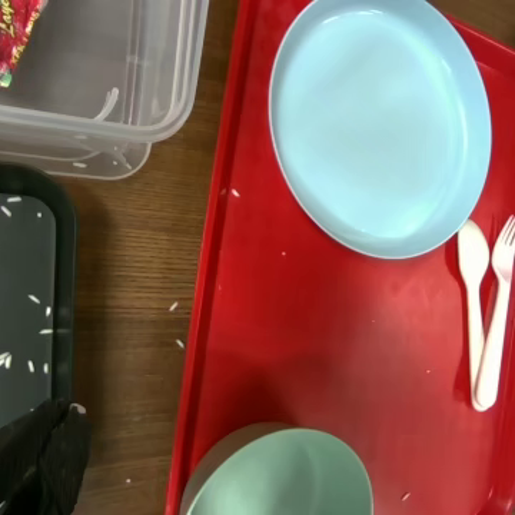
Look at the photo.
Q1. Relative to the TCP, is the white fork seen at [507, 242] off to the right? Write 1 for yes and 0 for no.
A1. 1

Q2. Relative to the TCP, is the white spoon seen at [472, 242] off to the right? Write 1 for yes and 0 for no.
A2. 1

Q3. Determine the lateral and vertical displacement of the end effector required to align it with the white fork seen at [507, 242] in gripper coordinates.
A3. Right 16.6 cm; down 8.6 cm.

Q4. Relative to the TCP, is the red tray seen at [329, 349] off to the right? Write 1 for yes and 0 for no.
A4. 1

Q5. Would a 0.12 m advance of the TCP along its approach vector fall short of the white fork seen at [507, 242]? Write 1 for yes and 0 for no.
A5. 1

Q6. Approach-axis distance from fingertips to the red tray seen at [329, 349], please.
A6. Around 19.0 cm.

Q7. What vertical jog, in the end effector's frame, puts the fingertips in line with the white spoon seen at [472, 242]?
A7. Down 7.8 cm.

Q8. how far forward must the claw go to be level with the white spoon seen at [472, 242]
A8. Around 26.7 cm.

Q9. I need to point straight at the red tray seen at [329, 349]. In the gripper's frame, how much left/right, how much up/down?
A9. Right 1.4 cm; down 12.5 cm.

